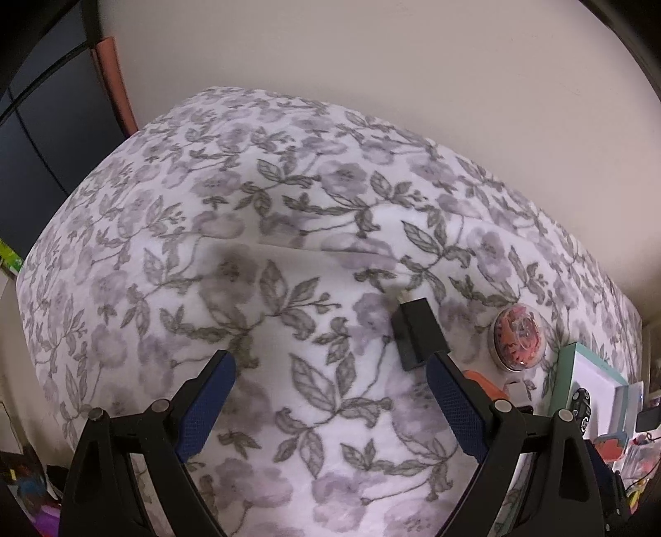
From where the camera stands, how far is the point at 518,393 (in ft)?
0.535

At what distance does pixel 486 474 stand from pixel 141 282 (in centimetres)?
31.9

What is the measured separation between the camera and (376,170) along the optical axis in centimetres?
31.7

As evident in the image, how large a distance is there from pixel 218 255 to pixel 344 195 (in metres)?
0.162

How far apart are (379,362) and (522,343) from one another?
0.153 m

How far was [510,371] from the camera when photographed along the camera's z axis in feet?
0.670

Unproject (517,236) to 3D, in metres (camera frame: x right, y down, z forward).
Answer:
(0.266, -0.068, 0.282)

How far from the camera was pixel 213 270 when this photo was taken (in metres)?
0.240

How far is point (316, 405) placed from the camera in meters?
0.194

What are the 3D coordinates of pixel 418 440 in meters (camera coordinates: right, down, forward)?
(0.078, 0.137, 0.182)

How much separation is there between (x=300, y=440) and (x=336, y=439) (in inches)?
1.20

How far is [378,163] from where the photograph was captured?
0.324 metres

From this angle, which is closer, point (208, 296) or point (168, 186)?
point (208, 296)

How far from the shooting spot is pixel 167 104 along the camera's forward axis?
63.1cm

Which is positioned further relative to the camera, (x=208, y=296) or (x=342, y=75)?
(x=342, y=75)

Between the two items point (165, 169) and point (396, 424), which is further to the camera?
point (165, 169)

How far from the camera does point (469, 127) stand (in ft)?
1.037

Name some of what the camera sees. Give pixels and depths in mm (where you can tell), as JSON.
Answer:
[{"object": "orange strip", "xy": [114, 83]}, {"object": "black block", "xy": [417, 333], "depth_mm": 186}]
